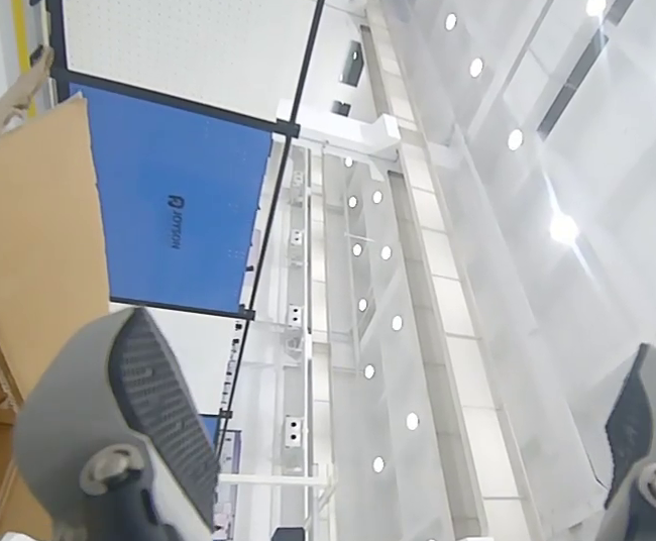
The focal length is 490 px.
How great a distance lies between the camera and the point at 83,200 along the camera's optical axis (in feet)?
1.405

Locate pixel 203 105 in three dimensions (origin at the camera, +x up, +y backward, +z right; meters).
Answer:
(0.771, -2.433, -0.577)

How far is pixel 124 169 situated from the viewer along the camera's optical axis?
2638mm

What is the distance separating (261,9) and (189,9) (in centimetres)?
29.7

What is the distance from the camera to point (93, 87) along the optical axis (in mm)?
2355

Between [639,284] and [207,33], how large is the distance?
4297mm

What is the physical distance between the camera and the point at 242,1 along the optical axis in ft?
7.088

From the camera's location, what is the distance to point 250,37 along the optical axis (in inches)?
88.75

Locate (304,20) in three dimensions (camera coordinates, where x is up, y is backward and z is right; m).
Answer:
(1.078, -2.217, -0.098)

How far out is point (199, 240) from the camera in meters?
2.963

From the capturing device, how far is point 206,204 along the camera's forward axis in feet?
9.159

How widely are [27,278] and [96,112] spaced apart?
2308 mm

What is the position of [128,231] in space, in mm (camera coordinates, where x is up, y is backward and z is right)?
(215, -2904, -1116)

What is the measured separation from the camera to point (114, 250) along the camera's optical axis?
299.1cm

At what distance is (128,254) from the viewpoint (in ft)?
9.887
